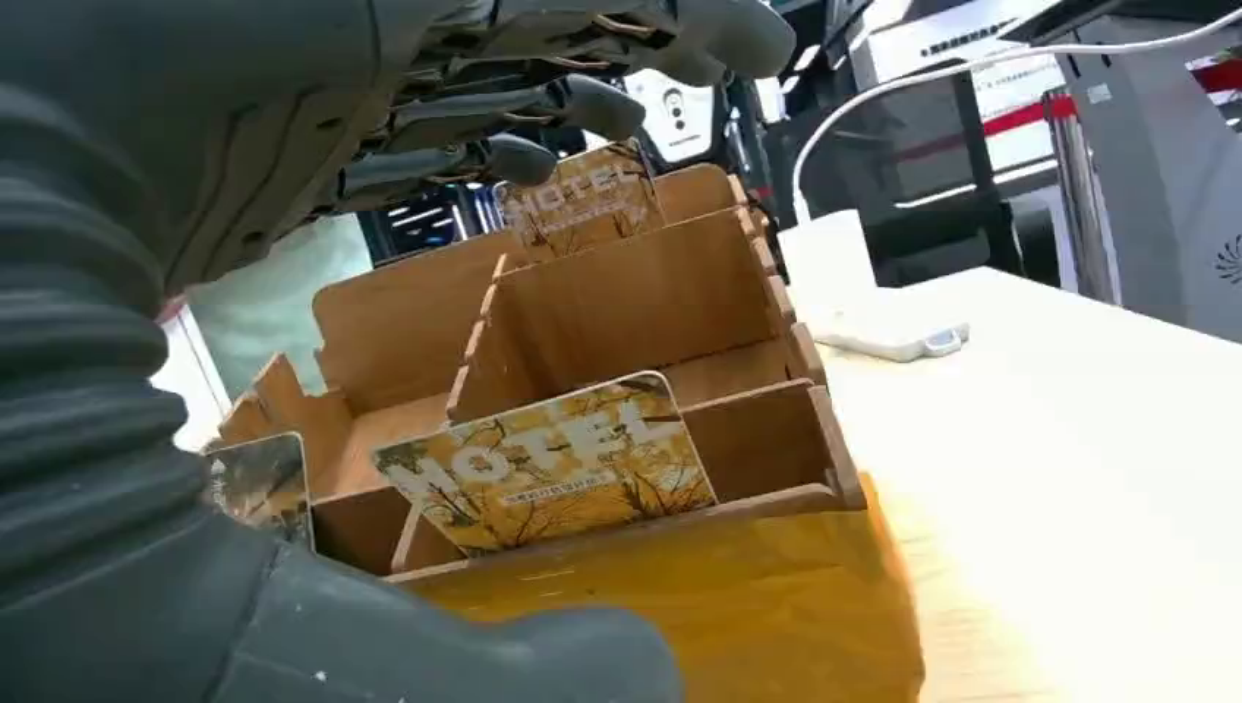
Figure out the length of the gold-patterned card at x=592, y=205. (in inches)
approximately 2.1 in
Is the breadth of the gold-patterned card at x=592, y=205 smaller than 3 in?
yes
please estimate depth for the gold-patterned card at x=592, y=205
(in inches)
approximately 8.8 in
